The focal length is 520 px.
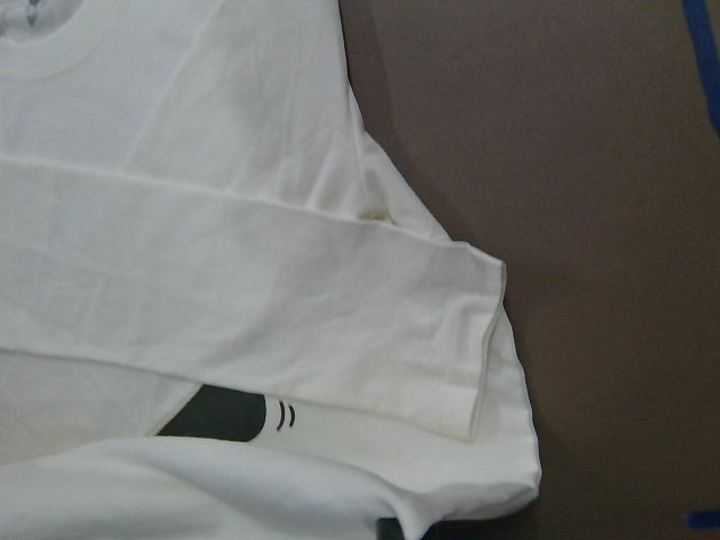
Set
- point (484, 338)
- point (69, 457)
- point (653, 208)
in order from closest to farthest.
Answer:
point (653, 208)
point (484, 338)
point (69, 457)

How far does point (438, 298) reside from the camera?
311 millimetres

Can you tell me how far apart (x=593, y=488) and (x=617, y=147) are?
191mm

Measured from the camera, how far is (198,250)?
0.35 meters

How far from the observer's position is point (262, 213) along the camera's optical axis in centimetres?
33.6

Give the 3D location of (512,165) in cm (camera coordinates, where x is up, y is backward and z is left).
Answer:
(5.7, -29.1, -8.4)

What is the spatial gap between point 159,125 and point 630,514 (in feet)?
1.23

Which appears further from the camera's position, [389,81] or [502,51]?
[389,81]

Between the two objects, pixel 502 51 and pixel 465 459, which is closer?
pixel 502 51

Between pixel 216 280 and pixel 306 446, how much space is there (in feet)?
0.42

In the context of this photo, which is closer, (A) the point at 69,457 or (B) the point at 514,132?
(B) the point at 514,132

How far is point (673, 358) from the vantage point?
277 millimetres

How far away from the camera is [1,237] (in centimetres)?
40.4

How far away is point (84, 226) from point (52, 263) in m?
0.04

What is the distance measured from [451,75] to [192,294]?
0.22 m

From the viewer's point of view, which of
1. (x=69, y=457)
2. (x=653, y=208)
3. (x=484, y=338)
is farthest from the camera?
(x=69, y=457)

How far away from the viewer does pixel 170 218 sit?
0.36 metres

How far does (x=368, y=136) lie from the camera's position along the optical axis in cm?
31.3

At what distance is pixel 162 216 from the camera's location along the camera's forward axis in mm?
357

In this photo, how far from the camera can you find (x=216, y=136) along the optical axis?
339 millimetres

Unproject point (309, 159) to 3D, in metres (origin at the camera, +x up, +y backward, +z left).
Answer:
(0.068, -0.323, 0.032)

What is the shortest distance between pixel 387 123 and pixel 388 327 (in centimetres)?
12.4

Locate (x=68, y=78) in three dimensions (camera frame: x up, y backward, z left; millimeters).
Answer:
(134, -366, 207)
